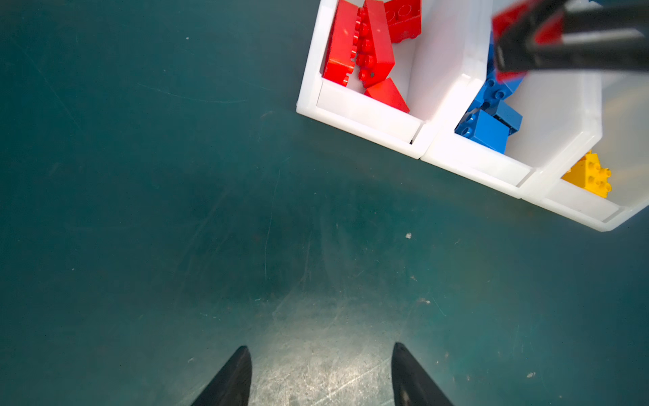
**Do we move right or left to line up with the blue lego @ (x=503, y=113)? Tell me briefly.**
Right, no doubt.

**Along the gripper's axis, how far is the blue lego @ (x=503, y=113) ahead of the jaws, in millimetres? Tell me briefly.**
That'd be 181 mm.

**Which way, and how far, should the hand shift sideways to be centered on the red lego @ (x=343, y=37), in millimetres? Tell me briefly.**
19 mm to the right, roughly.

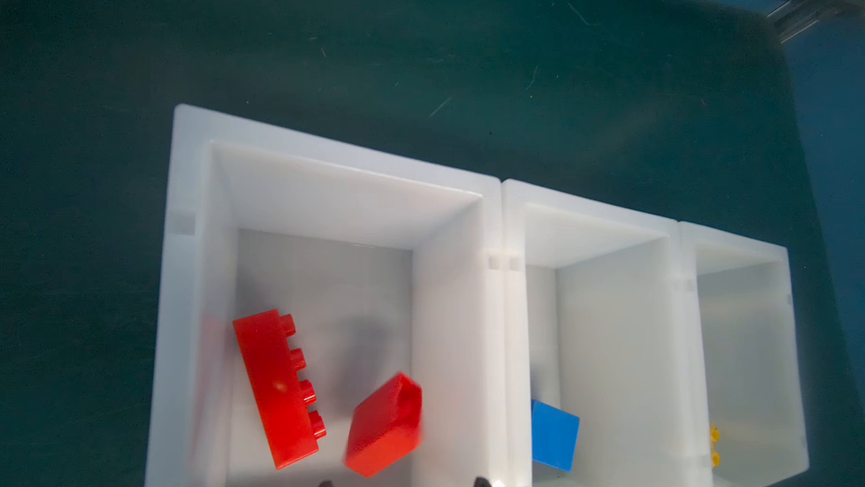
**Do we move right or left to line up with the blue lego @ (x=556, y=426)? Tell me briefly.**
Right, no doubt.

**Along the gripper's axis, how far is the blue lego @ (x=556, y=426) ahead of the jaws, in millimetres? Tell me briefly.**
That'd be 73 mm.

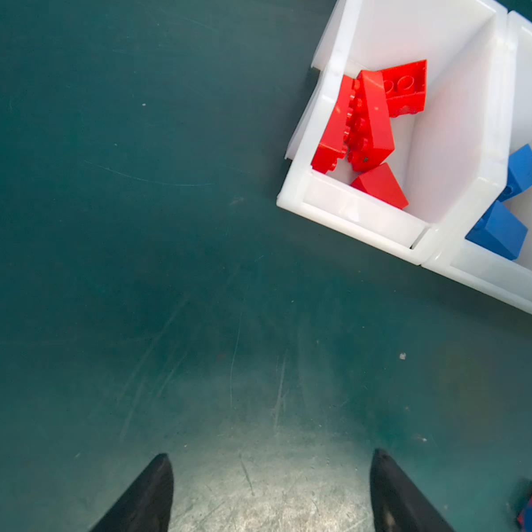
**Do we move right or left to line up with the red lego @ (x=404, y=78)? Tell me briefly.**
Right, no doubt.

**Along the gripper's axis, how far is the red lego @ (x=404, y=78) ahead of the jaws, in millimetres? Tell me briefly.**
That'd be 238 mm.

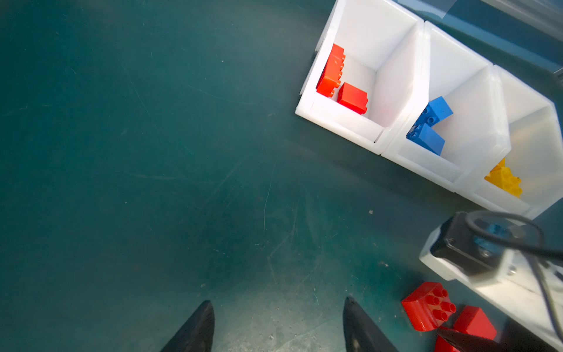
**Do we move right or left to line up with the blue lego @ (x=421, y=135)? Tell me briefly.**
Right, no doubt.

**Along the gripper's axis, how far is the red lego @ (x=429, y=307) ahead of the jaws, in millimetres? Tell me briefly.**
That'd be 69 mm.

